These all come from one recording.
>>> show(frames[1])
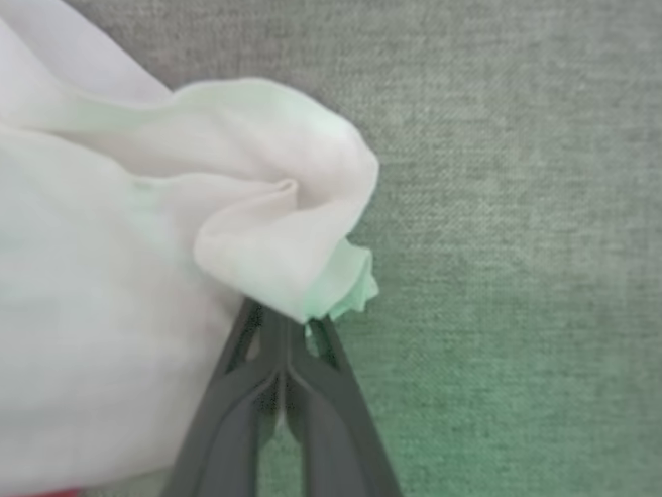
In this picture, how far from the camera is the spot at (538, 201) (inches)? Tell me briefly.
4 inches.
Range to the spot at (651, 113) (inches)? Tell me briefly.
4 inches or so.
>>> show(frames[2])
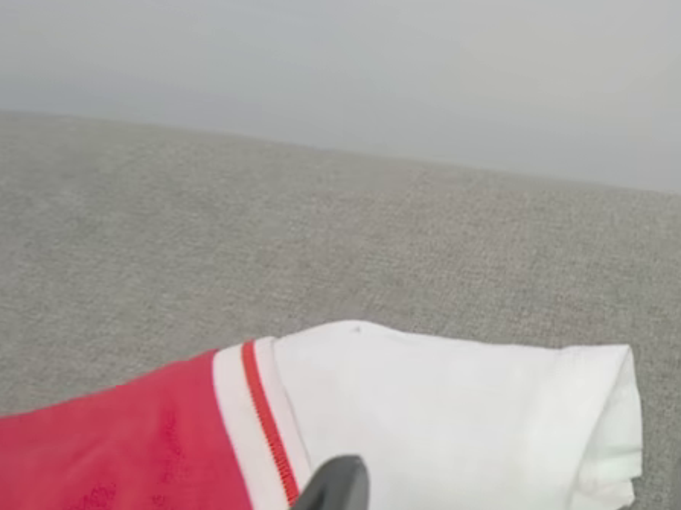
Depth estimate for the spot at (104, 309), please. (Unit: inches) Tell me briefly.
Looks like 12 inches.
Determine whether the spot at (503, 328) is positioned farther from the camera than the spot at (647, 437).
yes
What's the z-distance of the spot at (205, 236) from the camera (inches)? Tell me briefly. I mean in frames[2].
13 inches.
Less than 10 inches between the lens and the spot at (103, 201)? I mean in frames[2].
no
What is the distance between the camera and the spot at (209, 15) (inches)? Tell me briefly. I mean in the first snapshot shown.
The depth is 4 inches.
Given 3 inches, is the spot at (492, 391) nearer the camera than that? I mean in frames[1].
no
